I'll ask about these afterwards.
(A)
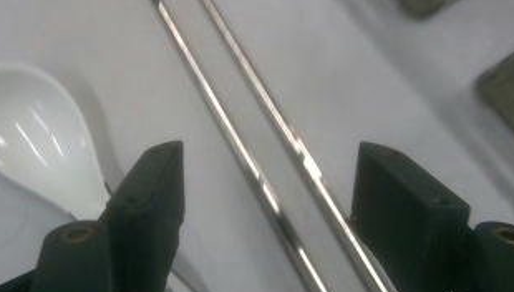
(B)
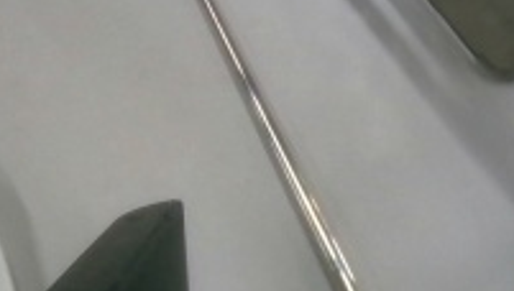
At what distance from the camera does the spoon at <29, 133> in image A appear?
The camera is separated from the spoon at <29, 133> in image A by 144 mm.
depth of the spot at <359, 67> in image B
The spot at <359, 67> in image B is at a depth of 193 mm.
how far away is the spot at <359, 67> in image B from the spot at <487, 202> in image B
Straight-line distance, the spot at <487, 202> in image B to the spot at <359, 67> in image B: 63 mm.
